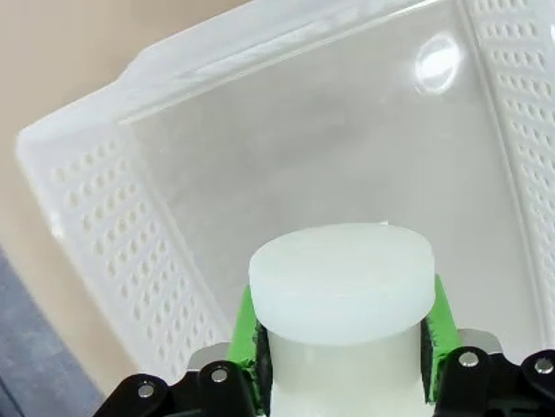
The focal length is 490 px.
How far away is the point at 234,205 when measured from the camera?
0.26 m

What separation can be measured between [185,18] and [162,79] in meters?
0.08

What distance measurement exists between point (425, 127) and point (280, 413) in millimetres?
159

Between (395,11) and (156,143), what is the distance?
0.450 feet

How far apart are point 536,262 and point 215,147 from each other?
190mm

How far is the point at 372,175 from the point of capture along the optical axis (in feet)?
0.81

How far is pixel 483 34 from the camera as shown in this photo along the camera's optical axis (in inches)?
8.04

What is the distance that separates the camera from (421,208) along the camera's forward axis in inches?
9.85

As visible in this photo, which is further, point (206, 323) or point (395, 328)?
point (206, 323)

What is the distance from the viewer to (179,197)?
26.1 cm

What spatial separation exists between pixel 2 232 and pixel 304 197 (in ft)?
0.66

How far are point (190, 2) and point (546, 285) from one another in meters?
0.25

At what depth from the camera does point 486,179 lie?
0.786 feet

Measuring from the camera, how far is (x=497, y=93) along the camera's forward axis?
8.62 inches

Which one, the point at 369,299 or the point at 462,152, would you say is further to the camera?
the point at 462,152

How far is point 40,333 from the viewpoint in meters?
1.44

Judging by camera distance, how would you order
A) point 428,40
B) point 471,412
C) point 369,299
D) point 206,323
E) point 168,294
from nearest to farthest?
point 471,412, point 369,299, point 428,40, point 168,294, point 206,323

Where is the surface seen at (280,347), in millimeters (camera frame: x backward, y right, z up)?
(-126, 0, -36)

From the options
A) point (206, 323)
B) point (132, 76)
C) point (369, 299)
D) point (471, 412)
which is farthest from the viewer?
point (206, 323)

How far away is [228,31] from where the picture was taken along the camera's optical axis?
155 mm

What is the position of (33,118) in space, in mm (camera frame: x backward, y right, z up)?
(-258, -142, 49)

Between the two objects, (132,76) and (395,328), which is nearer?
(395,328)

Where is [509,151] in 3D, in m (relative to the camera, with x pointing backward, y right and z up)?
(-0.231, 0.118, 0.028)
